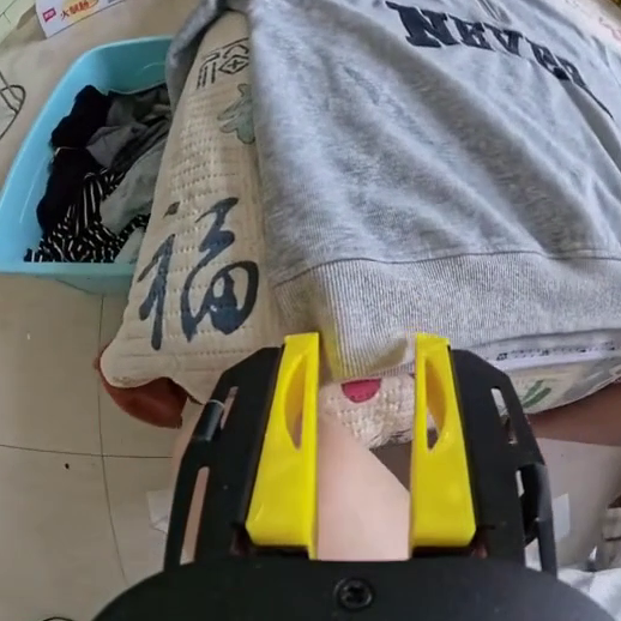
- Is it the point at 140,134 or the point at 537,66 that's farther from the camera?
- the point at 140,134
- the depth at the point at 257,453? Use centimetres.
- approx. 7.7cm
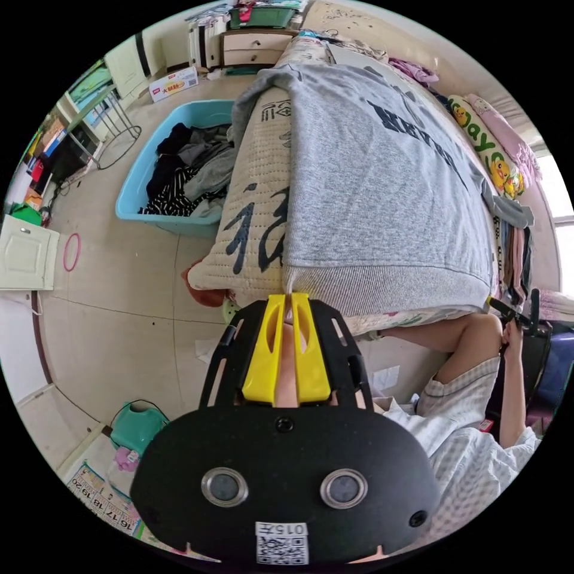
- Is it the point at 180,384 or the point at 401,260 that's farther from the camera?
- the point at 180,384
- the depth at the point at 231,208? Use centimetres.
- approx. 18.2cm
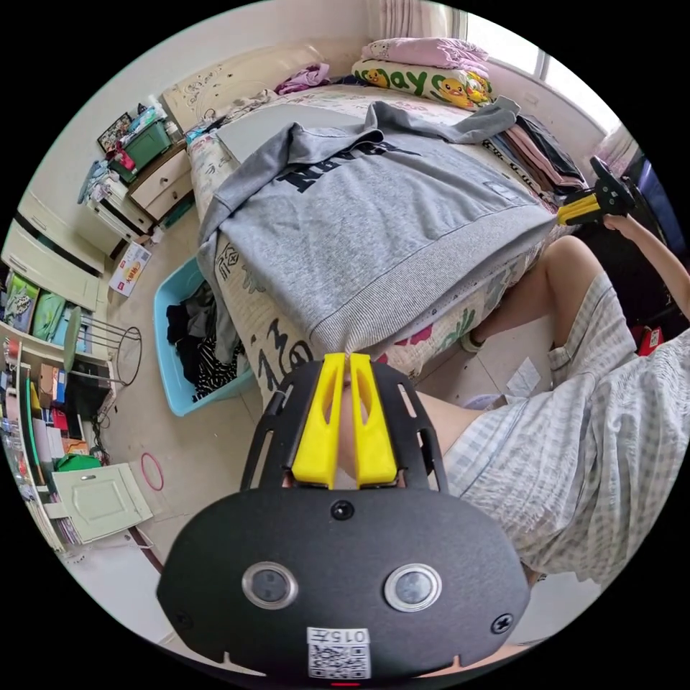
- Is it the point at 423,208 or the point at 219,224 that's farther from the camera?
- the point at 219,224
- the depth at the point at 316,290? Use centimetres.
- approx. 25.3cm
